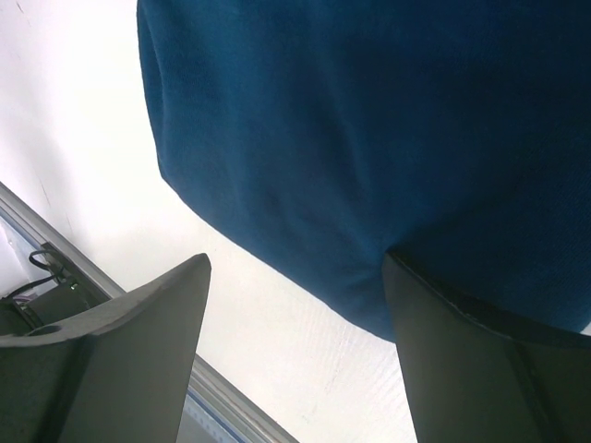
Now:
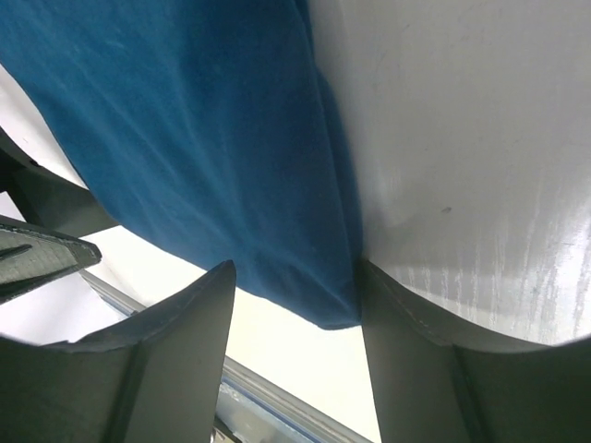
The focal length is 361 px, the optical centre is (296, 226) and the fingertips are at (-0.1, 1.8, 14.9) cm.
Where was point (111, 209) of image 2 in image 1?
[174, 162]
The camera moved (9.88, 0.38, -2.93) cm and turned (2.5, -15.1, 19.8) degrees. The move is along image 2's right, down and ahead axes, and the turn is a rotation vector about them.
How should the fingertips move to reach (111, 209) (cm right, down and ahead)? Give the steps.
Match in image 1: (174, 162)
Lens distortion: small
Without the rotation = (174, 162) rotated by (-2.5, 15.1, -19.8) degrees = (261, 208)
Disparity in x = 261 - 111 = 150 px
Pixels from centre = 261 - 296 = -35 px
Depth = (focal length * move right - pixels from centre * move ahead) / disparity = (361 * 9.88 - (-35) * (-2.93)) / 150 = (3566.68 - 102.55) / 150 = 3464.13 / 150 = 23.1 cm
Right of the camera ≈ -12.0 cm
Down from the camera ≈ -1.1 cm
From the fingertips = (right, down, depth) - fingertips = (-12.0, -1.1, 23.1) - (-0.1, 1.8, 14.9) = (-11.9, -2.9, 8.2) cm
Between the fingers? no
